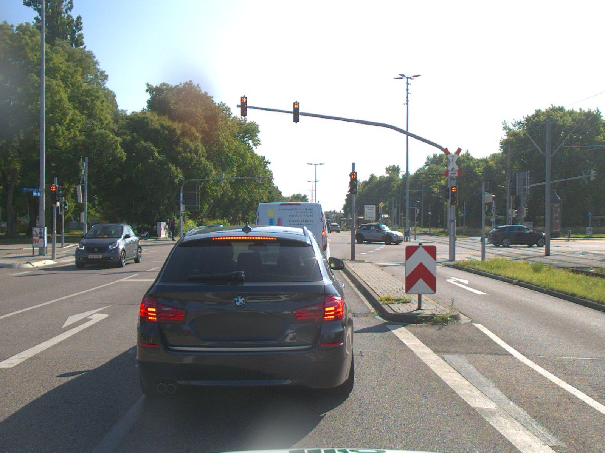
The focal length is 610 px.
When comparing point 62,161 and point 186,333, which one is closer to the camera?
point 186,333

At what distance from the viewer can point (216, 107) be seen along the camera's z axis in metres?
68.0

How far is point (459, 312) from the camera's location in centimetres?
962

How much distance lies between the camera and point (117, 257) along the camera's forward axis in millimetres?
22321

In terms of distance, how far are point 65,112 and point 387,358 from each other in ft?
149

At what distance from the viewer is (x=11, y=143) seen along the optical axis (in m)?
51.0

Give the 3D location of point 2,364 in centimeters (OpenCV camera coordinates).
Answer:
(-329, 144, 673)

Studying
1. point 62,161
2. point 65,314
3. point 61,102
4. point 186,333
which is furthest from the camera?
point 62,161

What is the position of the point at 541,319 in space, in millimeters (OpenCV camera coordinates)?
(3867, 1441, 9873)

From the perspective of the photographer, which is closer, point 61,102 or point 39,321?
point 39,321

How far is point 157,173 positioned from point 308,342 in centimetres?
5218

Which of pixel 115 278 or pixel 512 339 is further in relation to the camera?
pixel 115 278

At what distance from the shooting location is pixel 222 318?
457 cm

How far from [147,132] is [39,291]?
44.7 meters

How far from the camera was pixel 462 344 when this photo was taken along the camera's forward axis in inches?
311

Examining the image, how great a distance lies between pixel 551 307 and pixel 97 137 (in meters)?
47.2

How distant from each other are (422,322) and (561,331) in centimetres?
201

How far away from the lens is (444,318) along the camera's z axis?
30.9 feet

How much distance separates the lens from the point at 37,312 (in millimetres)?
10640

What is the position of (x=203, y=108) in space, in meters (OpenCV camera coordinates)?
(-11.28, -12.85, 69.39)

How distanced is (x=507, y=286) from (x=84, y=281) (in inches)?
447

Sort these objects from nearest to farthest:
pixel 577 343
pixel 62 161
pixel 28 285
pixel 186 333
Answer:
pixel 186 333 < pixel 577 343 < pixel 28 285 < pixel 62 161

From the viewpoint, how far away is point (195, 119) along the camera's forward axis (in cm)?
6321
